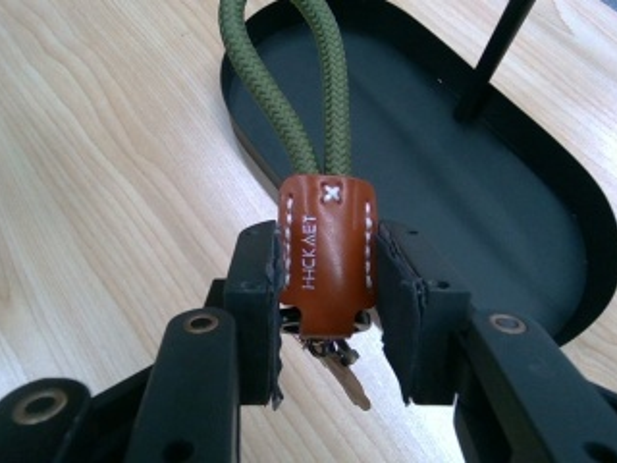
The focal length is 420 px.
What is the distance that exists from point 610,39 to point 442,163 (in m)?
0.184

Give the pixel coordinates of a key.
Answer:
(344, 371)

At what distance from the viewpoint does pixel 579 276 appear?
268 millimetres

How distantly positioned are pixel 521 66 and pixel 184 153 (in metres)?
0.267

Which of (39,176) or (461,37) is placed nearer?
(39,176)

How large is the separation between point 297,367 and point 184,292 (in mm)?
86

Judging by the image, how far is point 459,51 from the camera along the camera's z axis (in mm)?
337

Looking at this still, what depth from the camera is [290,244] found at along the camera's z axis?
10.1 cm

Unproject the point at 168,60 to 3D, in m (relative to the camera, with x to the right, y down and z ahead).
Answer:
(-0.112, -0.137, 0.331)

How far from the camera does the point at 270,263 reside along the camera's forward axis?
8.6cm

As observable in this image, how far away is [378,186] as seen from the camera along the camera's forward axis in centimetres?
29.1

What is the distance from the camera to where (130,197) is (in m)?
0.289

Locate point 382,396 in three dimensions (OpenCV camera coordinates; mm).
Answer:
(43, 96, 244)

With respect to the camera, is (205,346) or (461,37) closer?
(205,346)

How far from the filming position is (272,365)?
0.262 ft

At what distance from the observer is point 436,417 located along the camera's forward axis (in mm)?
241

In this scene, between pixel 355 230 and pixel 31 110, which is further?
pixel 31 110

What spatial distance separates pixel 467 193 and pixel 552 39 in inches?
6.40
